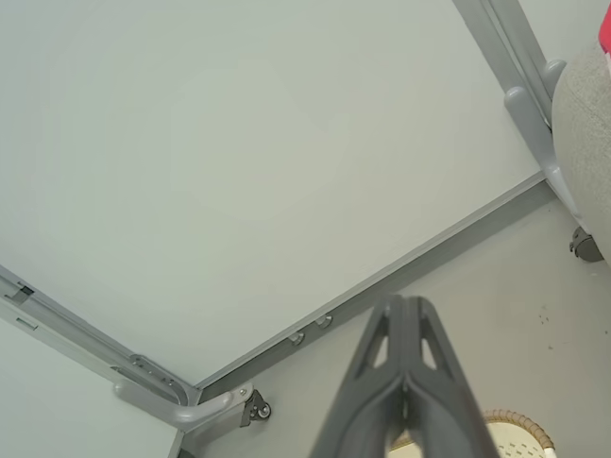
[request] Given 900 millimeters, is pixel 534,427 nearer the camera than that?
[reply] Yes
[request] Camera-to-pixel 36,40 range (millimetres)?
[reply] About 770 millimeters
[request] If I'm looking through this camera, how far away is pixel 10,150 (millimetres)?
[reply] About 871 millimeters
